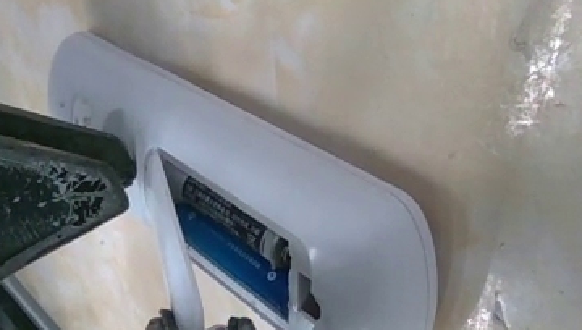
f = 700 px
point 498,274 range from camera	12.8 cm
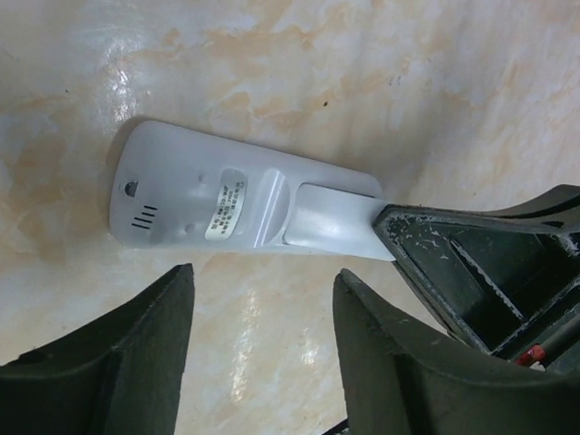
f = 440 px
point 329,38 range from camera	19.2 cm
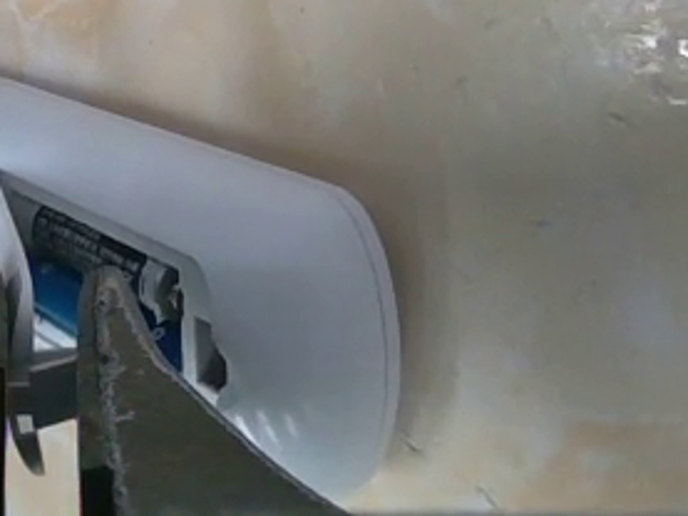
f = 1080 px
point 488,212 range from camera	13.6 cm
